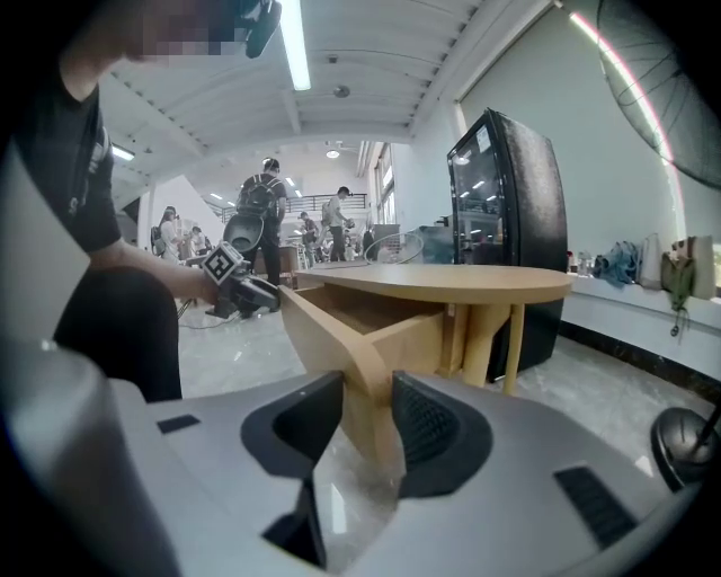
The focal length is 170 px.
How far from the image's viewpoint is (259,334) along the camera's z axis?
1.141 metres

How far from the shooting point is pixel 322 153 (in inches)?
224.52

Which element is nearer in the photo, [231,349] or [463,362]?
[463,362]

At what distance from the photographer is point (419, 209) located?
2.754 meters

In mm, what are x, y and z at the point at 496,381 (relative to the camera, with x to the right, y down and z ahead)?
(512, 383, 528)

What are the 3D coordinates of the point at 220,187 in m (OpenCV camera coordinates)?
(-5.705, -3.795, 4.799)

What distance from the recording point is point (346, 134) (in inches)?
90.55

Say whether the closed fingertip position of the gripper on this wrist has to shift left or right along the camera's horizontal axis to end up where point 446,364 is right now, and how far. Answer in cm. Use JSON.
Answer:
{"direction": "right", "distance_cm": 11.2}

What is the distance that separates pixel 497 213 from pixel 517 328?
407 millimetres

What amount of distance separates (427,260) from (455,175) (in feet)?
3.269

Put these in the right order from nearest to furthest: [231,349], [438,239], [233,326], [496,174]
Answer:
1. [496,174]
2. [231,349]
3. [233,326]
4. [438,239]

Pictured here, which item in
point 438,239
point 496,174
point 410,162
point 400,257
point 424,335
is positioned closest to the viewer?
point 424,335

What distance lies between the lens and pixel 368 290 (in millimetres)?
232

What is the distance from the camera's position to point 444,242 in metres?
1.648

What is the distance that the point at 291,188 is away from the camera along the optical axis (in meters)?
5.858

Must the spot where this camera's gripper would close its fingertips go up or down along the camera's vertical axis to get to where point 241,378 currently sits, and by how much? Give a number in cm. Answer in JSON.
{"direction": "down", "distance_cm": 38.8}

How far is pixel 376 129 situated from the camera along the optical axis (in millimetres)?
2355

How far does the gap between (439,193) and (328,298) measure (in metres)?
2.359

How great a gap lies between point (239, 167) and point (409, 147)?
6307 mm

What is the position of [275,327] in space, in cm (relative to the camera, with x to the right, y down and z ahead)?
(-75.8, 34.5, 127.7)

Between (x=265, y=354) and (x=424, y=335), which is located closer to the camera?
(x=424, y=335)

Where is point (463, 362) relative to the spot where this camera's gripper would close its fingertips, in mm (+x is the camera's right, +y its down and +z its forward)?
(145, 58, 108)

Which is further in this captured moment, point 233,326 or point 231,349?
point 233,326

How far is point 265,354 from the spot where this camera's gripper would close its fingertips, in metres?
1.019

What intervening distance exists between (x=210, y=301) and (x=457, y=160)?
109.7cm

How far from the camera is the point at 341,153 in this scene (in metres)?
5.808

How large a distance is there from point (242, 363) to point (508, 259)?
1.304m
